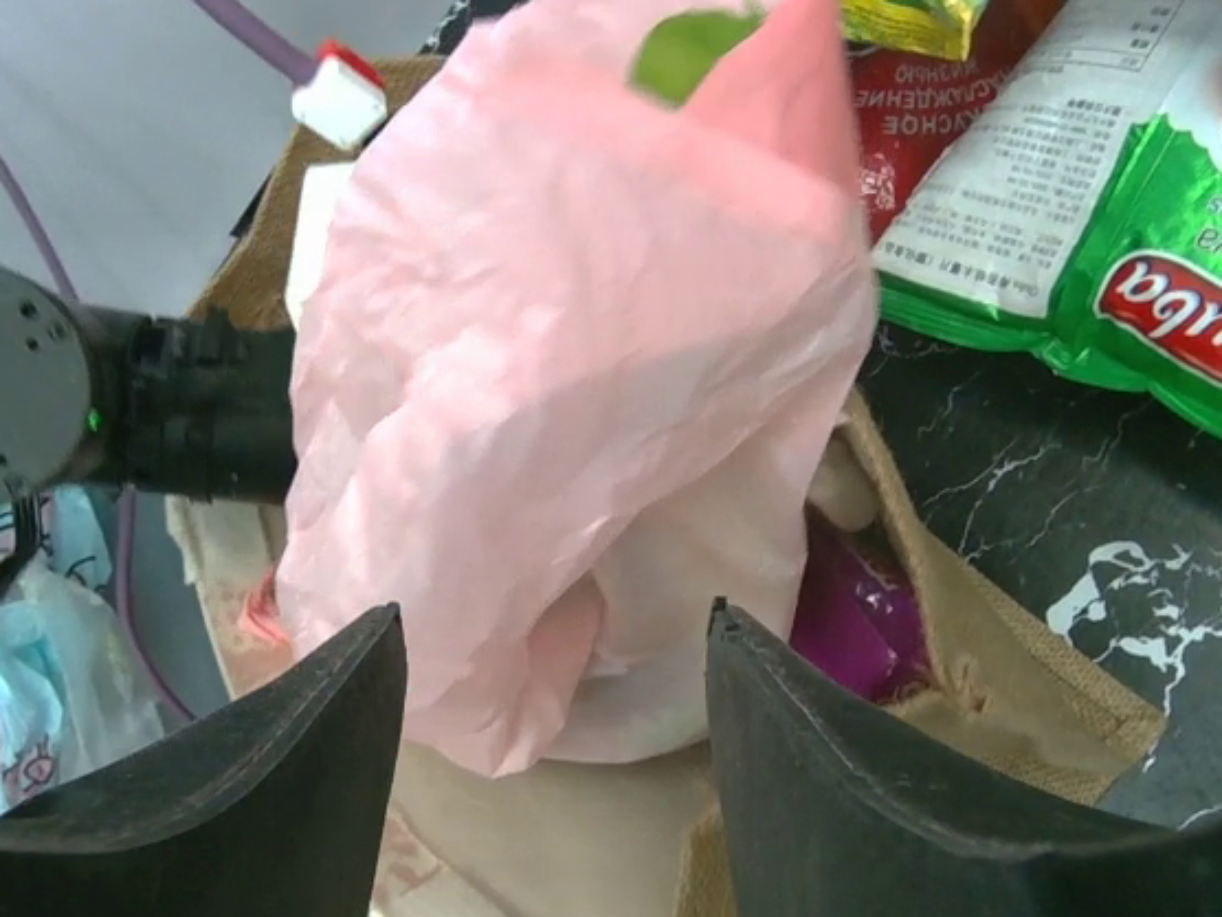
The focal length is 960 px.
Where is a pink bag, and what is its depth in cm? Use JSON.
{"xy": [585, 322], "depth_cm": 16.8}
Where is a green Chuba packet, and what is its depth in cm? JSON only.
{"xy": [1181, 223], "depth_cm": 29.6}
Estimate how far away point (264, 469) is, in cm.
28.7
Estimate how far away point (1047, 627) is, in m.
0.40
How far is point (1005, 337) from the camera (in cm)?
34.9
